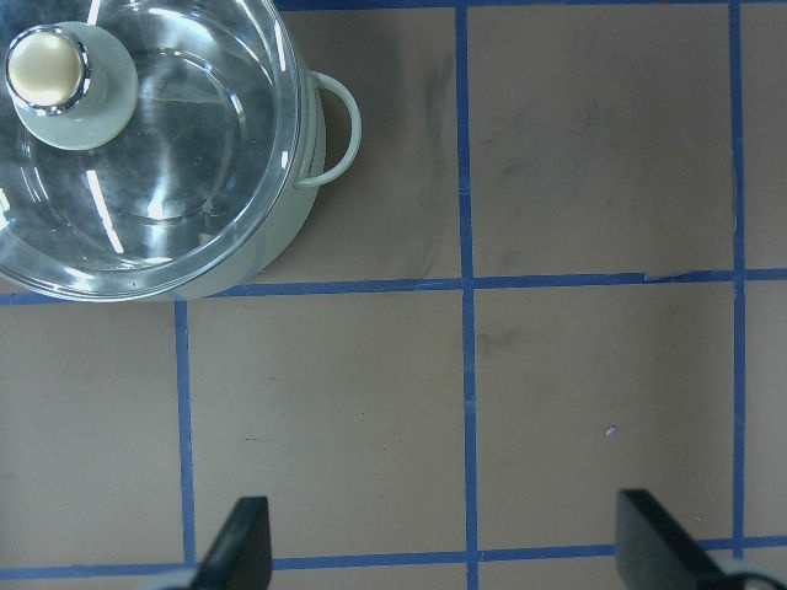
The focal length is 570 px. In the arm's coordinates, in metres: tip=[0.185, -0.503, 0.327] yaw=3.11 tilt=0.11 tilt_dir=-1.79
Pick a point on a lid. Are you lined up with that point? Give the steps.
Lid: at (145, 165)
Where the gripper would land: (404, 368)
Gap right in the picture ≈ -0.173 m
Gap up in the picture ≈ 0.149 m
Picture right, in the arm's axes = (cos(yaw), sin(yaw)) = (cos(3.11), sin(3.11)) = (-1.000, 0.032)
Picture up, in the arm's axes = (-sin(yaw), cos(yaw)) = (-0.032, -1.000)
Move = gap right × picture right + gap up × picture up = -0.173 × (-1.000, 0.032) + 0.149 × (-0.032, -1.000) = (0.168, -0.155) m
Goal = tip + move = (0.185, -0.503) + (0.168, -0.155) = (0.353, -0.658) m
Distance to move = √(0.168² + (-0.155)²) = 0.229 m
Lined up (within 0.02 m)? 0.229 ≥ 0.02, so no
